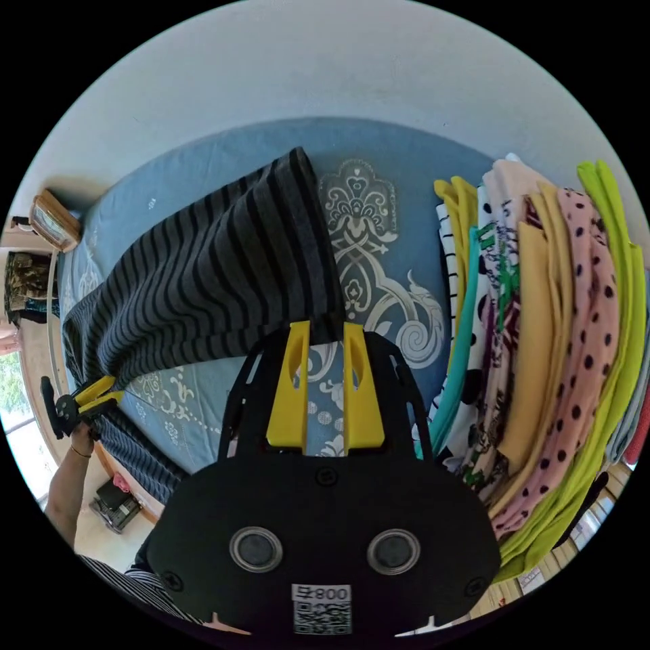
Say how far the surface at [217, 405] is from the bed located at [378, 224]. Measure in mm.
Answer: 287
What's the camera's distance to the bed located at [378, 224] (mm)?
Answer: 177
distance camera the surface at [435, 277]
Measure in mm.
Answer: 181
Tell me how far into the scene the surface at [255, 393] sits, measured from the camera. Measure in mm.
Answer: 74
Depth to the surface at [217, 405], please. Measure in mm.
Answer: 209
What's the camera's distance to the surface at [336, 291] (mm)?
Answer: 175
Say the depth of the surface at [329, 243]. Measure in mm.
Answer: 168
